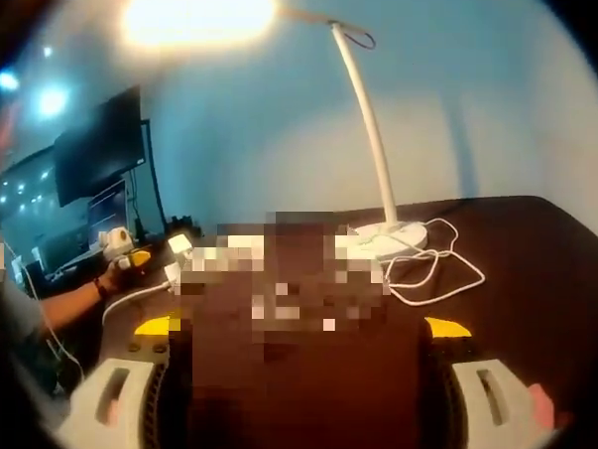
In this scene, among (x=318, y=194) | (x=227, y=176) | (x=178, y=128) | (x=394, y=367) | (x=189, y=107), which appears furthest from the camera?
(x=178, y=128)

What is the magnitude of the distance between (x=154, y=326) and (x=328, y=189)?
66.8cm

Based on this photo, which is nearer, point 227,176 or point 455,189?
point 455,189

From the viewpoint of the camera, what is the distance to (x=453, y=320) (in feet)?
0.356

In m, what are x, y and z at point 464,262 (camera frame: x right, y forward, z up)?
(0.176, 0.171, -0.041)

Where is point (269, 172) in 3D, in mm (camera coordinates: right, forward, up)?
(-126, 865, 220)

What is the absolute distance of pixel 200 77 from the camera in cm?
104.4

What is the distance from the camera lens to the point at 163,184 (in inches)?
81.67

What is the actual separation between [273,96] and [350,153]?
1.353 feet

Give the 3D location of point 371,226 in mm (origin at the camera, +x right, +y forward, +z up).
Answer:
(126, 353, -4)

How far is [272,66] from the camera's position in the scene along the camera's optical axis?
0.683 m

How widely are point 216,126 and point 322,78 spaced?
2.365ft

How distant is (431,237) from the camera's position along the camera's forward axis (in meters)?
0.262

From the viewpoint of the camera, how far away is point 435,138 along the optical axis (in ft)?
1.399

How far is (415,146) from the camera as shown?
47.2 cm

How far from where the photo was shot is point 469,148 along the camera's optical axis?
371mm

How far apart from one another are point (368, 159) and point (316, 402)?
0.604 metres

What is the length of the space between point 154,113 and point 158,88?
33.0 centimetres

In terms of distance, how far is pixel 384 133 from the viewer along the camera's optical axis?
0.518 m

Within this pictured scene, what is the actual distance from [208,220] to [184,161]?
0.549 m

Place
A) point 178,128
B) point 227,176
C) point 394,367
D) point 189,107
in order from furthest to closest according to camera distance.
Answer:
point 178,128 → point 189,107 → point 227,176 → point 394,367

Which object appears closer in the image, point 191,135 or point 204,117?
point 204,117

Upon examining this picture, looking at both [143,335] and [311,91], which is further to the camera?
[311,91]
